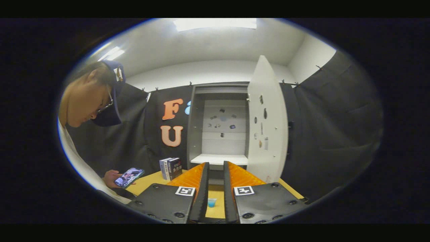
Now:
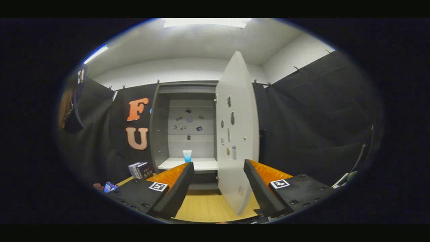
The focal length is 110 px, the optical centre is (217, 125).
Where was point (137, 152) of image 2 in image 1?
[170, 148]
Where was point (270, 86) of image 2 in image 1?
[298, 86]
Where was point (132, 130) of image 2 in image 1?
[167, 128]
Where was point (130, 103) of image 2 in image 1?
[165, 103]
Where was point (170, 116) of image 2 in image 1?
[205, 114]
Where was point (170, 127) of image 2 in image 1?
[205, 125]
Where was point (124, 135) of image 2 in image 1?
[158, 133]
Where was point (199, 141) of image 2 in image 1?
[231, 138]
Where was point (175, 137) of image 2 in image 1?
[210, 134]
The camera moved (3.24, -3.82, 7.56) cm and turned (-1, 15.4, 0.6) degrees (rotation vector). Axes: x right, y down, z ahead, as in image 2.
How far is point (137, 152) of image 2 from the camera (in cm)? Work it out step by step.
Same point in image 1: (170, 148)
Lens distortion: too large to triangulate
Depth by eye ≈ 98.5 cm
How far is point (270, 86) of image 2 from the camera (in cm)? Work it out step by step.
Same point in image 1: (298, 86)
Lens distortion: too large to triangulate
Depth by eye ≈ 124.6 cm
